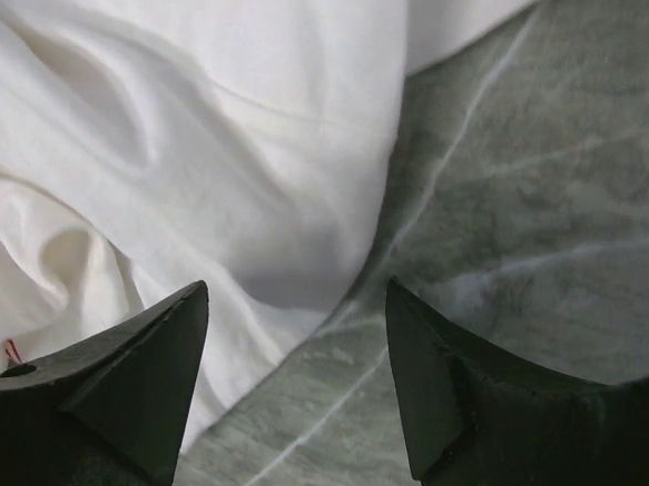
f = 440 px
**Tell the distance of the fingers tips to the white cloth at (169, 130). Use mm.**
Approximately 74mm

